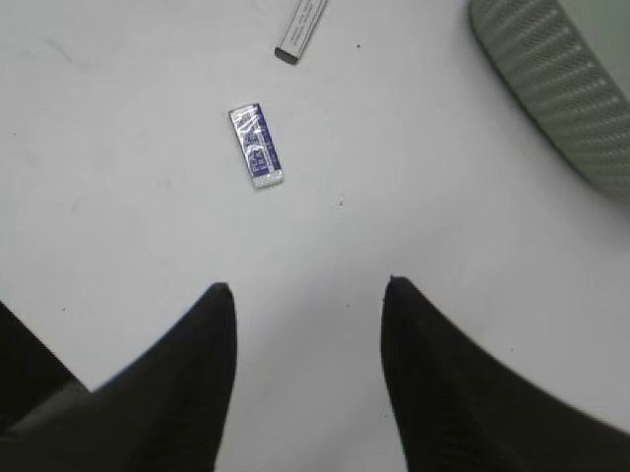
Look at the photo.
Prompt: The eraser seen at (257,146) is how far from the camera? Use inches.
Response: 11.5in

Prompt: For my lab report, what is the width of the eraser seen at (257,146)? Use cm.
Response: 1.9cm

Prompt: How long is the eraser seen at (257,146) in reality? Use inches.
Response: 2.0in

